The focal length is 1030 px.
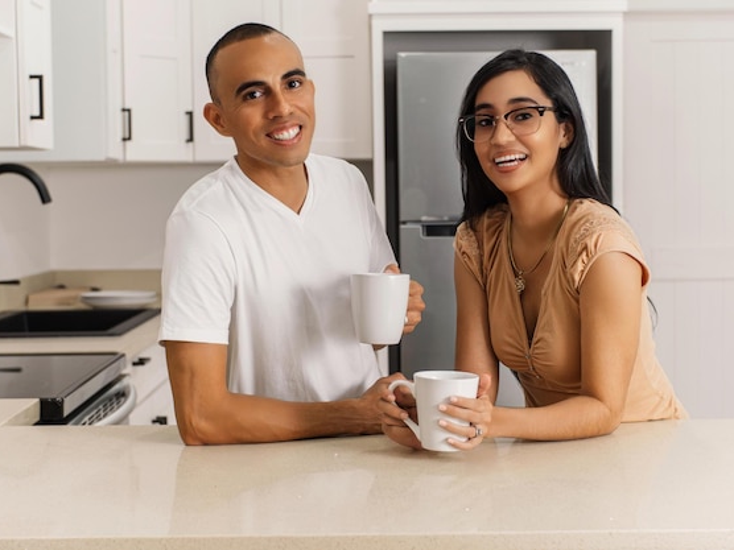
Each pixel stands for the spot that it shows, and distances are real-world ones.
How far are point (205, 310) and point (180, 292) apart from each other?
5 cm

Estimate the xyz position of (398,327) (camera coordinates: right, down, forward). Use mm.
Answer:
(49, 83, 1619)

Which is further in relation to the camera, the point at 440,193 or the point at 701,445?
the point at 440,193

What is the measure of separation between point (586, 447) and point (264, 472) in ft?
1.56

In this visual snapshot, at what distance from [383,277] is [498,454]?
1.05 ft

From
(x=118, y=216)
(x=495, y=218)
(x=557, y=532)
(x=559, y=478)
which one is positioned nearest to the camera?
(x=557, y=532)

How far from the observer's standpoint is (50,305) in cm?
393

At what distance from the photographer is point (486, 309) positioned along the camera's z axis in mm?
1911

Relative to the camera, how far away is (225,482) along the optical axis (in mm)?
1358

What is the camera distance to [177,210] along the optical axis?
1.72 metres

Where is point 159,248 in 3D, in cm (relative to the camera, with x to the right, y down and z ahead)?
(-88, -11, 435)

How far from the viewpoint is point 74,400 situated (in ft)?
7.08

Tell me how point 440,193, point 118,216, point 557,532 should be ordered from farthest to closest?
point 118,216 → point 440,193 → point 557,532

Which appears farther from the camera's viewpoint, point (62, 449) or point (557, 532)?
point (62, 449)

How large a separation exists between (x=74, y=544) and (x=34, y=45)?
172 cm

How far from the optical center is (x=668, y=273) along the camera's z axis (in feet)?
12.7

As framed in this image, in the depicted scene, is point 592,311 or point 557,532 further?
point 592,311

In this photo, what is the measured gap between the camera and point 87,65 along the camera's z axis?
3.67 m

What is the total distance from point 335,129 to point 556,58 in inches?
33.3

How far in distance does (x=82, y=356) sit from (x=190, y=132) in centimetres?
149

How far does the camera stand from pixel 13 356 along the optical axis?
2659 millimetres

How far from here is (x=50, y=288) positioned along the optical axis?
14.0ft

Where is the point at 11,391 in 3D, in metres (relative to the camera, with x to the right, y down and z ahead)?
(-0.74, 0.24, 2.15)
